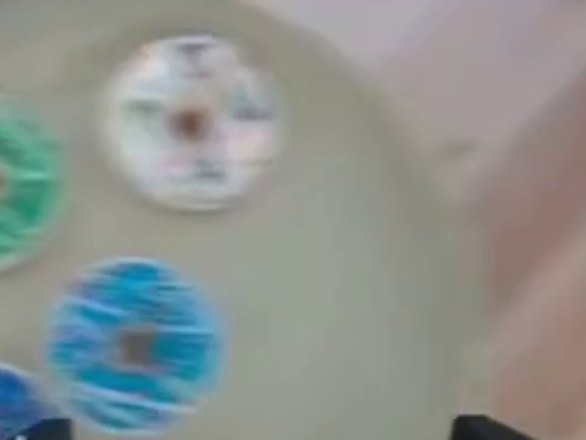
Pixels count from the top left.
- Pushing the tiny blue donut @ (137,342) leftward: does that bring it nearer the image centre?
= no
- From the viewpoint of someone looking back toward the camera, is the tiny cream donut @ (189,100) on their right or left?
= right
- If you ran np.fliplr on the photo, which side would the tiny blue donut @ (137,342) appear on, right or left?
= right
